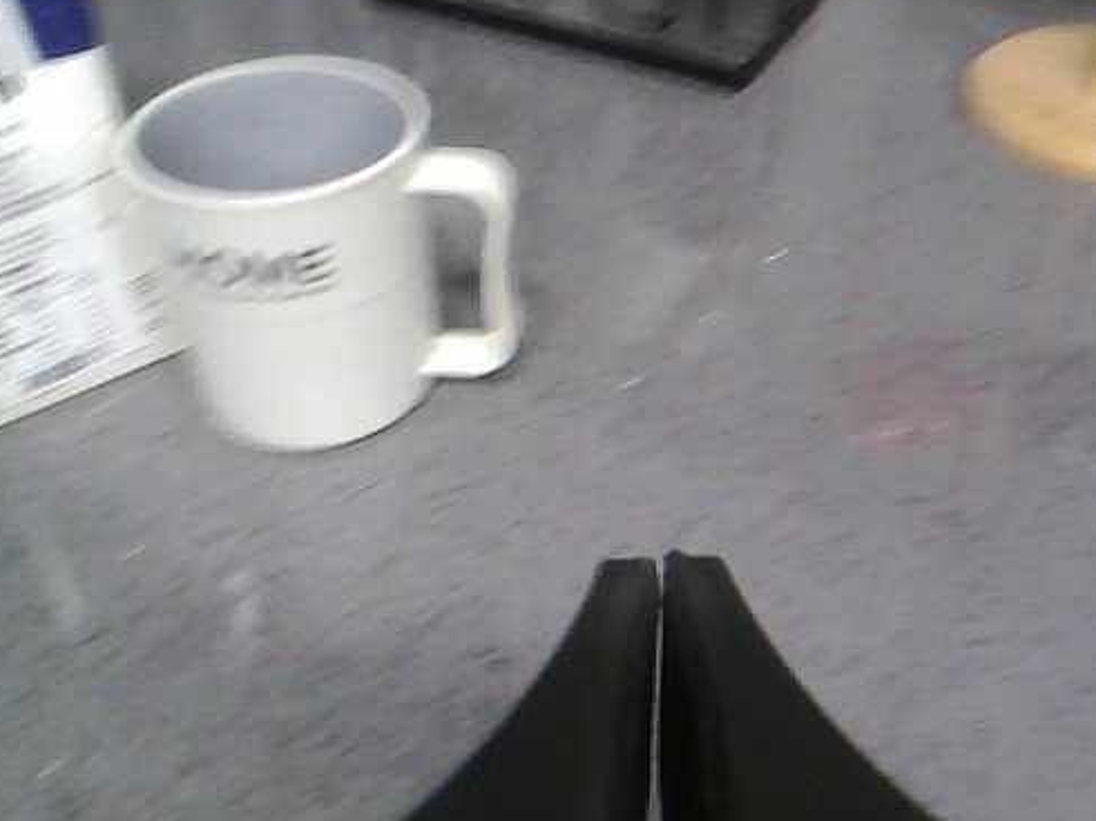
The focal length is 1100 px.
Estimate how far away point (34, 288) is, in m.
0.340
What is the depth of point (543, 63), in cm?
54.8
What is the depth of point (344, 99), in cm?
35.9
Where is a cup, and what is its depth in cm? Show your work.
Position in the image: (277, 175)
Edges: (276, 58), (403, 413)
Size in pixels = sqrt((403 - 276)^2 + (413 - 58)^2) = 377 px
Real size: about 12.2 cm
Depth = focal length * real size / size in pixels = 1100 * 12.2 / 377 = 35.6 cm
